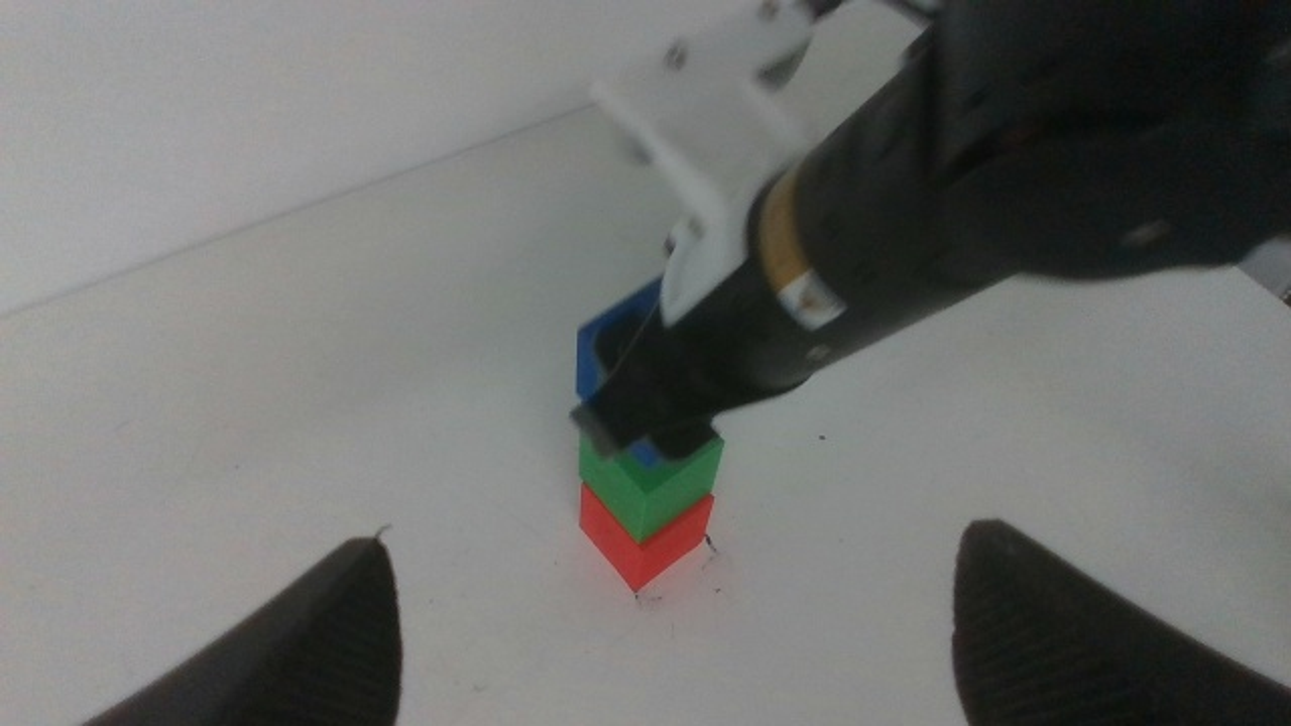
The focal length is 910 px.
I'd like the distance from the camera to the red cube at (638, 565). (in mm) From the viewpoint of this photo, the red cube at (638, 565) is 468 millimeters away.
